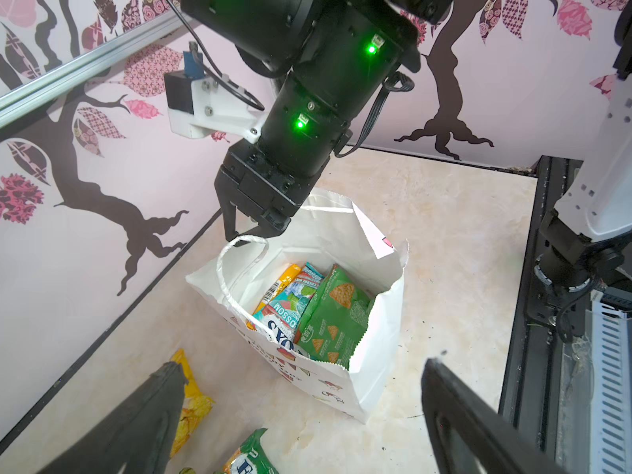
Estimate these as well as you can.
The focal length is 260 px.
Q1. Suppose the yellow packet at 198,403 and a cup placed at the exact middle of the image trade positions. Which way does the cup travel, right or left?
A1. left

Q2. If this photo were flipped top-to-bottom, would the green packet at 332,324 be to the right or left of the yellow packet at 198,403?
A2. right

